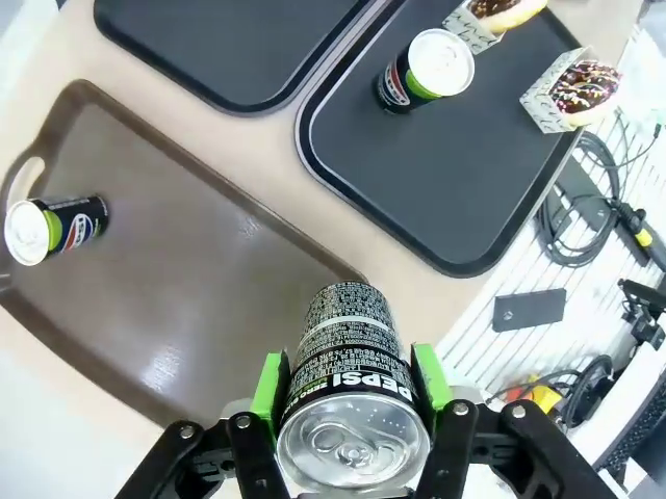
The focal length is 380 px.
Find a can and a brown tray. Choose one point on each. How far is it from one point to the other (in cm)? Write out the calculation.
Can: pixel (352, 430), depth: about 10.1 cm
Brown tray: pixel (170, 309), depth: about 37.4 cm
Offset across the image: about 17.9 cm
Depth offset = 37.4 - 10.1 = 27.3 cm
Total distance = sqrt(offset across the image^2 + depth offset^2) = sqrt(17.9^2 + 27.3^2) = 32.6 cm
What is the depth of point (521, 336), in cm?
60.6
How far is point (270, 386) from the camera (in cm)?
12.1
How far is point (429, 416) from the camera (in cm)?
10.7
